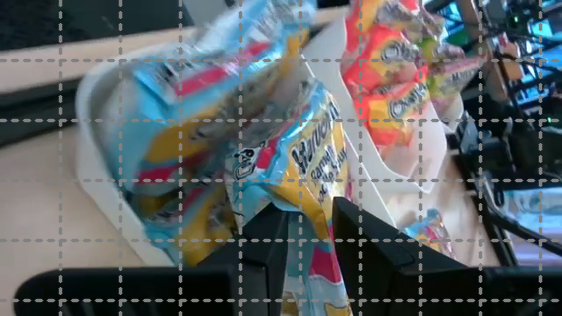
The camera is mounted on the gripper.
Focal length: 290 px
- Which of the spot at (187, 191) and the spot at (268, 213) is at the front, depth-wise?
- the spot at (268, 213)
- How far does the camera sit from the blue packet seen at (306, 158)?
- approximately 10.9 centimeters
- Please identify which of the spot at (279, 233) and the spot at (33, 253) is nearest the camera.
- the spot at (279, 233)
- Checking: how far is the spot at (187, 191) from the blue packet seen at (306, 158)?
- approximately 6.5 centimeters
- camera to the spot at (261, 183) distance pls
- approximately 9.0 centimeters
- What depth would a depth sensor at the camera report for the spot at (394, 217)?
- approximately 39.6 centimeters
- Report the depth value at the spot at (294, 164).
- approximately 10.1 centimeters
